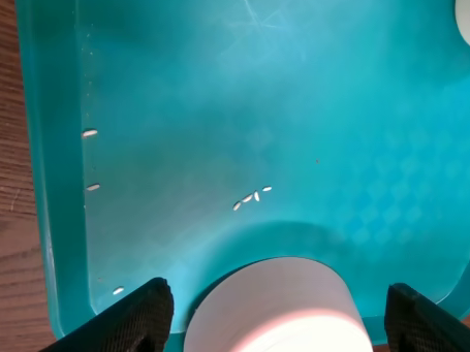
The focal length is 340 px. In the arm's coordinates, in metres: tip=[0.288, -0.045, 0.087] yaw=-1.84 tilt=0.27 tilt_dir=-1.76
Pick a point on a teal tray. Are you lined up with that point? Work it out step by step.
Teal tray: at (321, 94)
Going straight down, the gripper lands at: (231, 168)
Gap right in the picture ≈ 0.048 m
Gap up in the picture ≈ 0.037 m
Picture right, in the arm's axes = (cos(yaw), sin(yaw)) = (cos(-1.84), sin(-1.84)) = (-0.266, -0.964)
Picture up, in the arm's axes = (-sin(yaw), cos(yaw)) = (0.964, -0.266)
Move = gap right × picture right + gap up × picture up = 0.048 × (-0.266, -0.964) + 0.037 × (0.964, -0.266) = (0.023, -0.056) m
Target = tip + move = (0.288, -0.045) + (0.023, -0.056) = (0.311, -0.101) m
Distance to move = √(0.023² + (-0.056)²) = 0.061 m
Lined up (within 0.02 m)? 0.061 ≥ 0.02, so no
